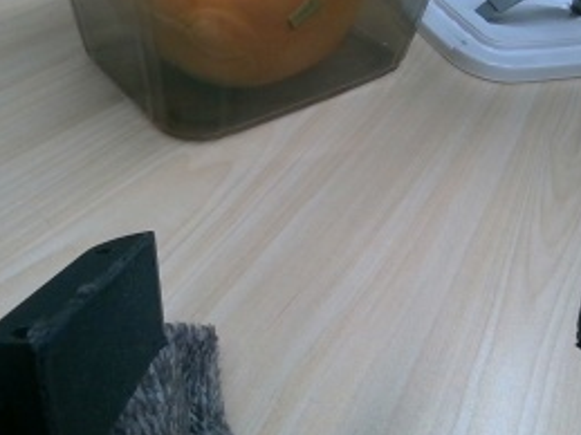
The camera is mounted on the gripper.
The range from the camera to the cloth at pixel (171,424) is 14.9 centimetres.
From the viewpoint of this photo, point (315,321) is 20.3 centimetres away.
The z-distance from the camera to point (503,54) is 36.3 centimetres.
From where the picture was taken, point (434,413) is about 18.1 centimetres away.
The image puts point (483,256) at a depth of 23.7 centimetres.
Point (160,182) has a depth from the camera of 24.9 centimetres.
